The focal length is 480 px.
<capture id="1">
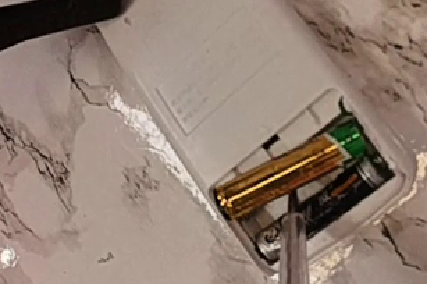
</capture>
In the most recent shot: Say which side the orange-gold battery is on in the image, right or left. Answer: right
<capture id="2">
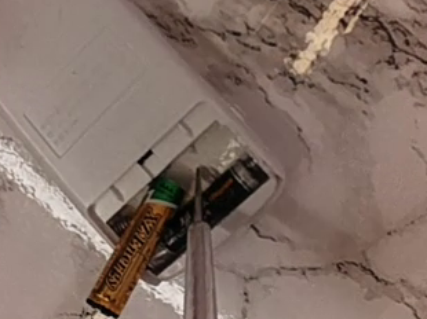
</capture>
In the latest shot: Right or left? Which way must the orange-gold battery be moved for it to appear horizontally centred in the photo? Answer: right
